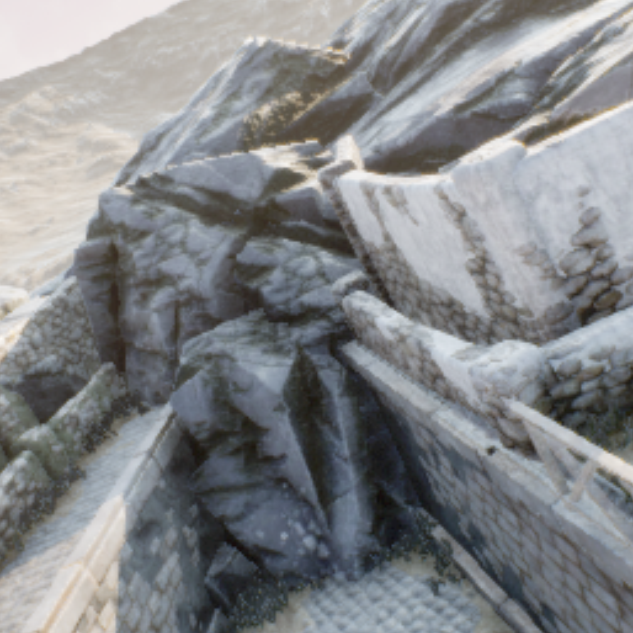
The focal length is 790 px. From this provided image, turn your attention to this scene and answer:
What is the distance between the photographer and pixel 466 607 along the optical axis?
1284 centimetres

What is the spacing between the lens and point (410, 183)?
1123cm

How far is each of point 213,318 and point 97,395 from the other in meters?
4.16

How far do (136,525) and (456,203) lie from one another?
8.25 metres

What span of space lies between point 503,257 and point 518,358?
1.23m

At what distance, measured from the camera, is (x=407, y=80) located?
2208 centimetres

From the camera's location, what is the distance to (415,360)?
12.1 m

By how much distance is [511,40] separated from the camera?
1992cm

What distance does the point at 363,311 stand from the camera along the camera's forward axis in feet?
45.3

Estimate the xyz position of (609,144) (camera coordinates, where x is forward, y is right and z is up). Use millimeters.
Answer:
(8965, 3339, 2014)

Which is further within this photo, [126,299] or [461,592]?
[126,299]

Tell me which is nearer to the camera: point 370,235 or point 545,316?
point 545,316

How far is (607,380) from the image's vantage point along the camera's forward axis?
30.0 ft

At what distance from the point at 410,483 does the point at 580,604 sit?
583cm

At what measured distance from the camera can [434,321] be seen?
13478mm

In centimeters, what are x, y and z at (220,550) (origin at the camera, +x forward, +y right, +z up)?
(1630, -195, -456)

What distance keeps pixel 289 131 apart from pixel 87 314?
7.84 metres

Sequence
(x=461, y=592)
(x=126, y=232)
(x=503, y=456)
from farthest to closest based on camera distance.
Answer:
(x=126, y=232) → (x=461, y=592) → (x=503, y=456)

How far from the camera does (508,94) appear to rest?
668 inches

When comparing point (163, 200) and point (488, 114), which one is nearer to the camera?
point (488, 114)

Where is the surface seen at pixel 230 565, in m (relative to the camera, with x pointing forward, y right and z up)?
(15.96, -1.71, -4.74)

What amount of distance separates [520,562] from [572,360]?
10.9 ft

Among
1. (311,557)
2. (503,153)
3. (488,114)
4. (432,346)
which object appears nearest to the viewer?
(503,153)
